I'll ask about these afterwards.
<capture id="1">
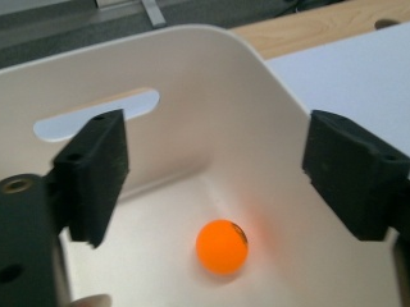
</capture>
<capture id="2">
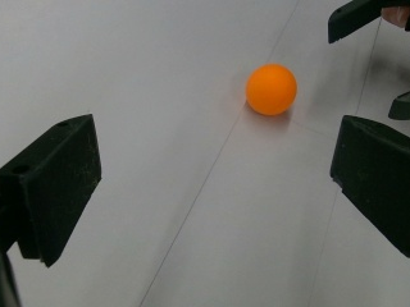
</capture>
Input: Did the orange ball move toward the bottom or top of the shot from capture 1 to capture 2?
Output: Top.
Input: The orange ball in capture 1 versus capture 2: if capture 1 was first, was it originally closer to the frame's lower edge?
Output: Yes.
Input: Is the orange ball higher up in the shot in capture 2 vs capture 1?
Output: Yes.
